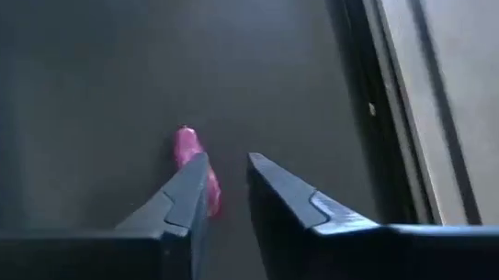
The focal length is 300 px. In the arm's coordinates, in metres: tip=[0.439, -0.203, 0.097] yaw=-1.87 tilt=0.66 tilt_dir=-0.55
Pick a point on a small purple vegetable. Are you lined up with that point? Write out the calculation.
Small purple vegetable: pixel (187, 144)
Going straight down, the gripper lands at: (194, 187)
Error right in the image ≈ -0.007 m
Error up in the image ≈ 0.028 m
Image right, in the arm's axes = (cos(yaw), sin(yaw)) = (cos(-1.87), sin(-1.87)) = (-0.295, -0.956)
Image up, in the arm's axes = (-sin(yaw), cos(yaw)) = (0.956, -0.295)
Move = error right × image right + error up × image up = -0.007 × (-0.295, -0.956) + 0.028 × (0.956, -0.295) = (0.029, -0.002) m
Target = tip + move = (0.439, -0.203) + (0.029, -0.002) = (0.468, -0.205) m
Distance to move = √(0.029² + (-0.002)²) = 0.029 m
Lined up (within 0.02 m)? 0.029 ≥ 0.02, so no
